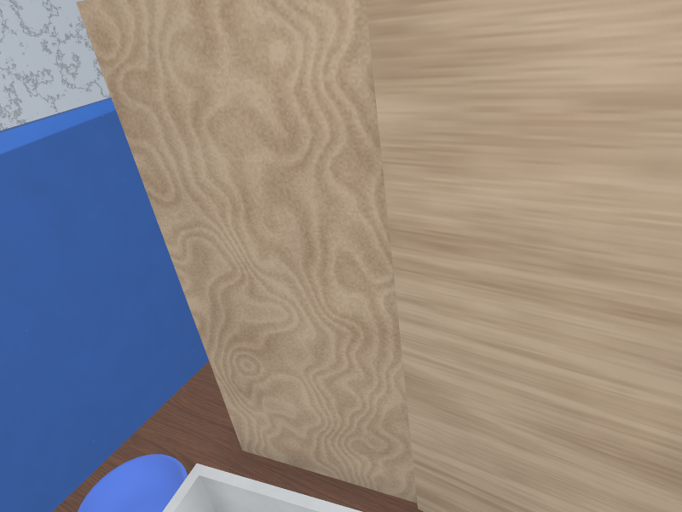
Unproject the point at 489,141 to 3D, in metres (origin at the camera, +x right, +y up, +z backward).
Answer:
(0.083, 0.064, -0.265)

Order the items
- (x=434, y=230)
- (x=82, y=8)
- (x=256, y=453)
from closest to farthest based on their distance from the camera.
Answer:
(x=434, y=230) → (x=82, y=8) → (x=256, y=453)

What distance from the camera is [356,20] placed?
0.919 ft

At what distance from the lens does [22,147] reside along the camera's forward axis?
713mm

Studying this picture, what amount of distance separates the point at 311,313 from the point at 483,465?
0.197 m

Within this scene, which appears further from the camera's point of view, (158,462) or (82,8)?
(158,462)

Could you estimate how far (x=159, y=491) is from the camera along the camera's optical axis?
0.562 meters

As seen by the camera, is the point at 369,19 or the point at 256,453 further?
the point at 256,453

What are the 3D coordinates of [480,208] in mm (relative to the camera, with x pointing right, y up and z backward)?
(85, 29, -289)

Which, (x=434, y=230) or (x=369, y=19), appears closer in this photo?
(x=369, y=19)

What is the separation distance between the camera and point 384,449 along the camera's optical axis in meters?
0.483

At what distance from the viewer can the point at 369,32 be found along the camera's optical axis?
0.897 feet

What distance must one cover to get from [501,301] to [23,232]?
73.2 centimetres

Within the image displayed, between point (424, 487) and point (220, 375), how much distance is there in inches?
9.77

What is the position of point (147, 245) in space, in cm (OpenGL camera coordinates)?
(-38.2, 2.1, -93.1)

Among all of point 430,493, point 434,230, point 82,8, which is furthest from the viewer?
point 430,493

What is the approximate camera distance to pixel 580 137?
239 millimetres

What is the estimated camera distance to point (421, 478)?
469mm

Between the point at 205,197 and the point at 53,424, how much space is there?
2.148ft

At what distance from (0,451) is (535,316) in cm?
83.9

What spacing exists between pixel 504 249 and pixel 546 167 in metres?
0.059

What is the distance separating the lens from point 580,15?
0.214 m

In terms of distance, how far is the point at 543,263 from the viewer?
283 mm
